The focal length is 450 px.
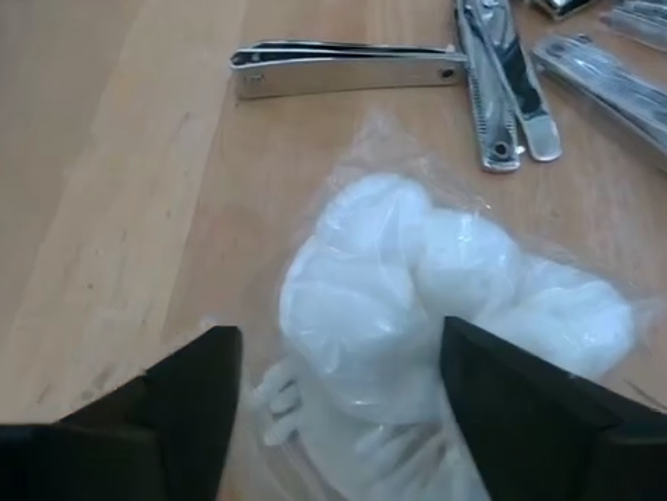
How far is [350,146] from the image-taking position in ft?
0.49

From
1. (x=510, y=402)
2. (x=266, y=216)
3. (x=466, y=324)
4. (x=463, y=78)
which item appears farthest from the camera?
(x=463, y=78)

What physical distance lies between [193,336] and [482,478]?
0.08 m

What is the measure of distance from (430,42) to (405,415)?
13.0 cm

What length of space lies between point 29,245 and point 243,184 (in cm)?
6.9

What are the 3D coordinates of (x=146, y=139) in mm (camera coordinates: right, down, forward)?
(-64, -38, 148)

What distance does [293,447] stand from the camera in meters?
0.11

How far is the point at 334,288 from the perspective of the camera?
4.42 inches

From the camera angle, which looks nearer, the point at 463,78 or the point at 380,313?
the point at 380,313

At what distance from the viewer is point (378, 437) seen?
108 mm

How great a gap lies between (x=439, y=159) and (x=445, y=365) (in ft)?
0.23

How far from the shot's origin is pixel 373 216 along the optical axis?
0.12 meters

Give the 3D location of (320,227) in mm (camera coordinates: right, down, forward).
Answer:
(-4, -7, 131)

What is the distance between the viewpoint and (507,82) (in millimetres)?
153

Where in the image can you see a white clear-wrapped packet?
(434,313)

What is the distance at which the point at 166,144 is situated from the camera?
0.485 feet

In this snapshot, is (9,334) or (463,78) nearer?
(9,334)

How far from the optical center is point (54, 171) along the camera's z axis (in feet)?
0.47
